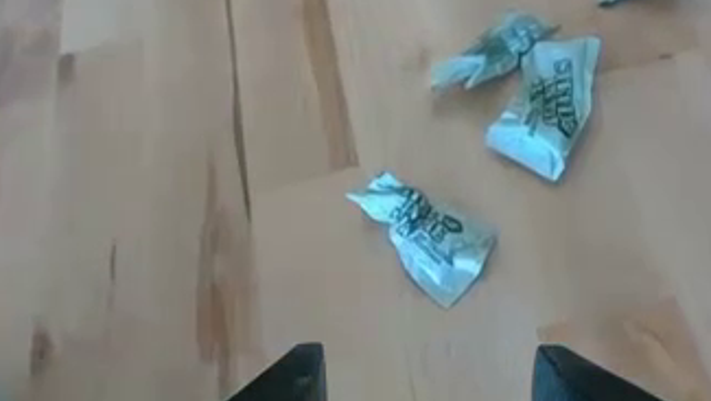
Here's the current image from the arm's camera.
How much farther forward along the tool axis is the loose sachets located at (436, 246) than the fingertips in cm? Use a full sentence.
Ignoring sideways offset, the loose sachets located at (436, 246) are ahead of the fingertips along the approach axis by 12.2cm.

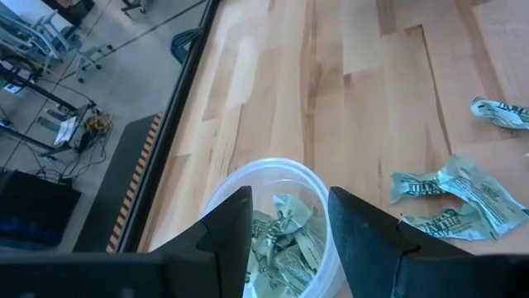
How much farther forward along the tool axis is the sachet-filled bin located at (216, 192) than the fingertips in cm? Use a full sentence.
Ignoring sideways offset, the sachet-filled bin located at (216, 192) is ahead of the fingertips along the approach axis by 8.6cm.

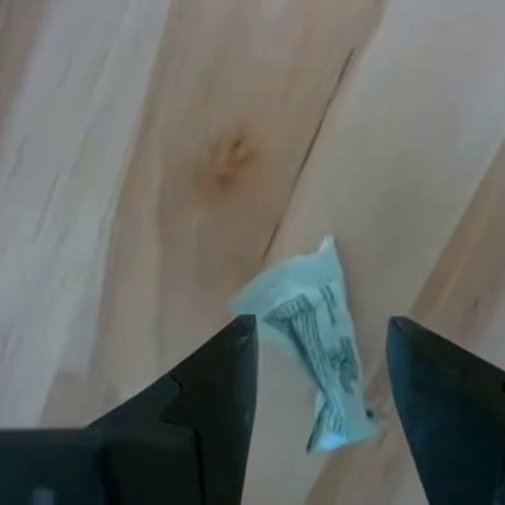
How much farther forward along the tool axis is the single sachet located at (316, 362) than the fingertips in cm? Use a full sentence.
Ignoring sideways offset, the single sachet located at (316, 362) is ahead of the fingertips along the approach axis by 1.5cm.

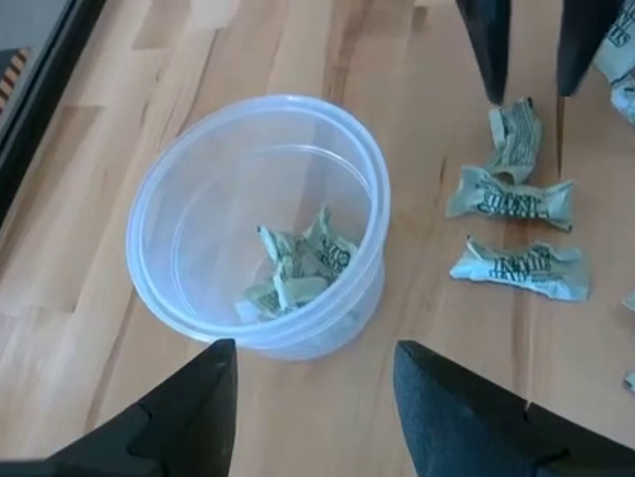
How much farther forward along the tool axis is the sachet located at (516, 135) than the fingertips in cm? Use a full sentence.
Ignoring sideways offset, the sachet located at (516, 135) is ahead of the fingertips along the approach axis by 15.5cm.

